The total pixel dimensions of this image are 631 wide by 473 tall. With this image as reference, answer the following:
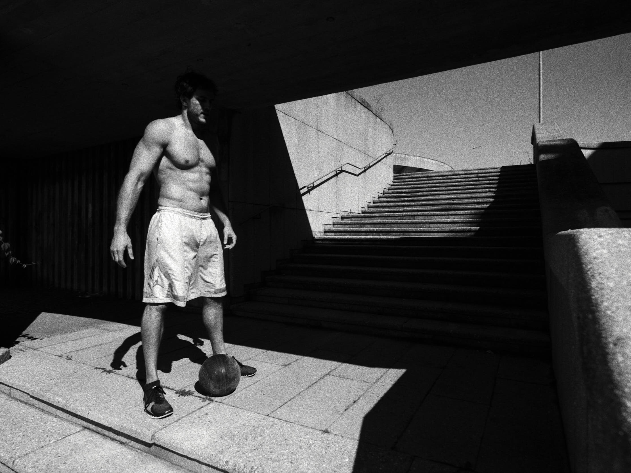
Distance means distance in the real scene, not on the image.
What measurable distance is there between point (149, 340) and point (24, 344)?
2.41 m

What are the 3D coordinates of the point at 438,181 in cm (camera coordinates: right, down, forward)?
(324, -145, 1027)

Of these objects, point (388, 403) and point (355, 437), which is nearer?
point (355, 437)

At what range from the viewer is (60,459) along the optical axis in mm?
2073

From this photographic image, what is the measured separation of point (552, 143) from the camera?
17.2ft

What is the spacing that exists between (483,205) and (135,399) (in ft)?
23.4

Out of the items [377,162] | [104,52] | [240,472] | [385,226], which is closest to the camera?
[240,472]

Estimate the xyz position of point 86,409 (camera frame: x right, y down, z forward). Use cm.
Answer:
(-146, 110, 246)

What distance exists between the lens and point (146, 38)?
3.71m

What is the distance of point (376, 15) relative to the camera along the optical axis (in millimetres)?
3355

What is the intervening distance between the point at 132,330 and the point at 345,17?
4160 mm

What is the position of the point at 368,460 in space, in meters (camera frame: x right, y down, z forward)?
(0.26, 1.12, 1.94)

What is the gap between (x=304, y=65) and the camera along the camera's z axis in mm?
4269

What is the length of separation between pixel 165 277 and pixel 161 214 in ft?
1.46

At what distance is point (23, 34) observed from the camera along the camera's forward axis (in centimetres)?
369

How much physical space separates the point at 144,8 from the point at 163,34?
1.26ft

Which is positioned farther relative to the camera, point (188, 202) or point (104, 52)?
point (104, 52)

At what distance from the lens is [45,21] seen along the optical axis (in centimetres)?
350

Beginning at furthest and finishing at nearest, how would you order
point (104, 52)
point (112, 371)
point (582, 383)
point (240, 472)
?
point (104, 52) > point (112, 371) > point (240, 472) > point (582, 383)

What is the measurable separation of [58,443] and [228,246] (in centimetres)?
169

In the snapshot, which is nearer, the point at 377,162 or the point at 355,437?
the point at 355,437

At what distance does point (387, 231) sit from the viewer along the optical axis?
7.52 m

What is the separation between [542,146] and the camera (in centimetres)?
533
